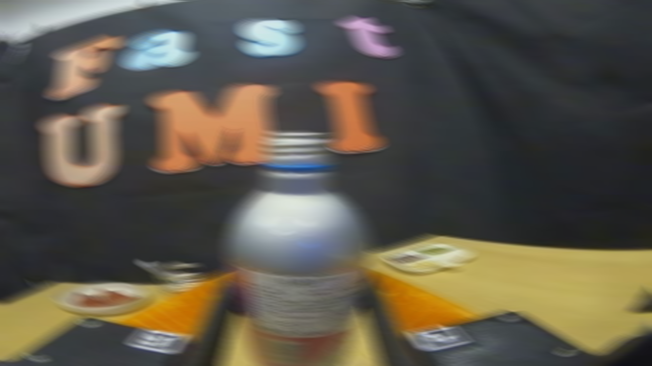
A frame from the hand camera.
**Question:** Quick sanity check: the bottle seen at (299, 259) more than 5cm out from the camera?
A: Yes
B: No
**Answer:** A

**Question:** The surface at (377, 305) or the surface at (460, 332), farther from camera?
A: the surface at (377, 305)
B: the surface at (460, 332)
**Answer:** A

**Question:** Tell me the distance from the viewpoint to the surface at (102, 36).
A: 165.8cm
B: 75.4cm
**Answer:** B

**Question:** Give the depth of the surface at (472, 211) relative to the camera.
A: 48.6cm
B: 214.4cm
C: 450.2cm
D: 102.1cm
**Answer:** D

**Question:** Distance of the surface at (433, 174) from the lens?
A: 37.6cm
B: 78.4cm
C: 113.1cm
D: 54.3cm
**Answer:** C

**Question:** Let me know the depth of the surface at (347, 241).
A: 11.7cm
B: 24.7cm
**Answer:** A

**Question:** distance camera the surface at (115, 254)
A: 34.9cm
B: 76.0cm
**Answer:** B

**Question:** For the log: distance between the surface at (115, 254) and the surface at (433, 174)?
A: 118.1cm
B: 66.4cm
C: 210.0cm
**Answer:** A

